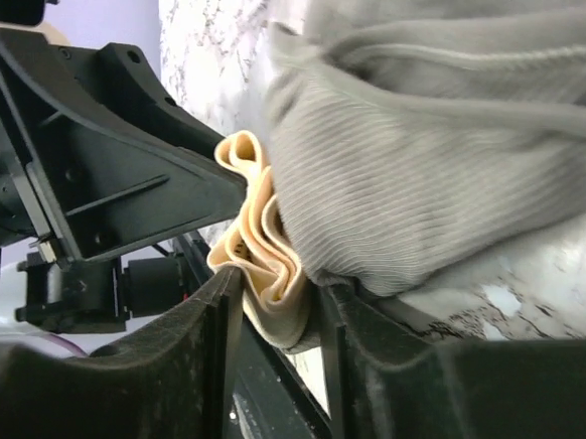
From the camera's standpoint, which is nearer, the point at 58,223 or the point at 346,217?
the point at 346,217

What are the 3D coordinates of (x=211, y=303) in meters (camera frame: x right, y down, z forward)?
(-0.022, 0.023, 0.106)

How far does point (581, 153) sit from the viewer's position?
68 millimetres

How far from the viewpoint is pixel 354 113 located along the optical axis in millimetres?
93

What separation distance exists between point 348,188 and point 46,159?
0.135 meters

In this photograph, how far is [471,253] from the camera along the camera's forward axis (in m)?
0.087

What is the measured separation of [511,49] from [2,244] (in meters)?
0.281

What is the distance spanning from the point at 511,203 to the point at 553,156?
0.035ft

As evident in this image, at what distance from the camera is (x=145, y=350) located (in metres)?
0.074

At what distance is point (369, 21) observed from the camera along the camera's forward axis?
0.104 m

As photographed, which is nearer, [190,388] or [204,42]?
[190,388]

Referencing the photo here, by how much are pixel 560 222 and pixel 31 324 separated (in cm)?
41.4

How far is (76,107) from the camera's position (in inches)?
6.15

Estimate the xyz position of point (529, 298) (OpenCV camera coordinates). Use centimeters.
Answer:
(4.8, 1.6, 7.8)

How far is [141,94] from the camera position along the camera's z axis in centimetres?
19.9

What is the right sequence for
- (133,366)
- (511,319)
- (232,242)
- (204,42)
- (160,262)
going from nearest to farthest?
(133,366) → (511,319) → (232,242) → (204,42) → (160,262)

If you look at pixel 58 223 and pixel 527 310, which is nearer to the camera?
pixel 527 310

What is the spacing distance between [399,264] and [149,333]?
0.060 m

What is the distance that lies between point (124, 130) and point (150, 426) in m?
0.129

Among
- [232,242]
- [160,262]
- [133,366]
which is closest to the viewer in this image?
[133,366]

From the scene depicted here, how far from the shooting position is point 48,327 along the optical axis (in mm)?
362

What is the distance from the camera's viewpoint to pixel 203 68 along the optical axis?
1.064 feet

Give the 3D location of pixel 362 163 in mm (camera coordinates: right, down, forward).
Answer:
(17, -13, 94)
